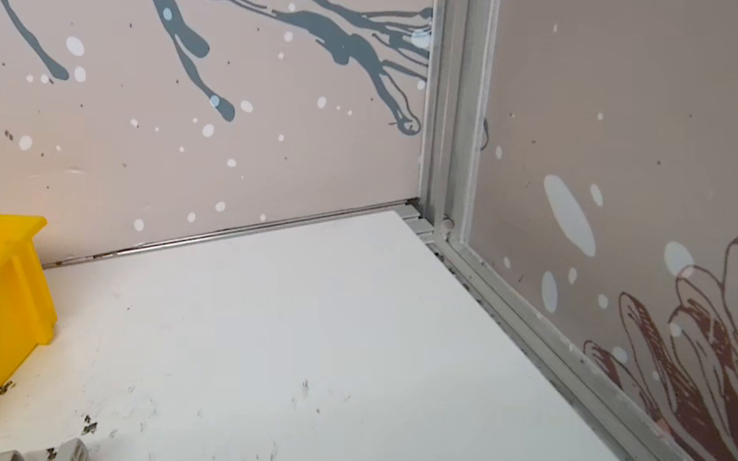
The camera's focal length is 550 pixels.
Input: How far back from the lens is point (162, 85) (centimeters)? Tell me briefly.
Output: Roughly 45.1 centimetres from the viewpoint.
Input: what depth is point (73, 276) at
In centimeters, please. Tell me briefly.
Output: Its depth is about 41.2 centimetres.
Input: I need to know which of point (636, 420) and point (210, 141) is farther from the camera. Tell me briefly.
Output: Point (210, 141) is farther.
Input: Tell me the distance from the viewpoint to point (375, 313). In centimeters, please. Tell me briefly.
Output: It's roughly 39.1 centimetres from the lens.
